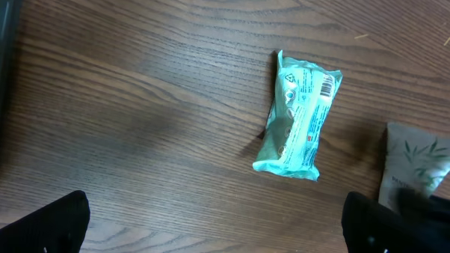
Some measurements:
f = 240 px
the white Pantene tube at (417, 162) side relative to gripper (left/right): Right
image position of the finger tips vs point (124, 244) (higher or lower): Higher
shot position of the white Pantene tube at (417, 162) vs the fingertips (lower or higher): Higher
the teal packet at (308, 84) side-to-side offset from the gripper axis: Right: 4 inches
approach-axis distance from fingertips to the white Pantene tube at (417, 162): 6 inches
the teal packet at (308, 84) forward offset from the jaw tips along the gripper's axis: 6 inches
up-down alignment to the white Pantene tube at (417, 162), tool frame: Down: 4 inches
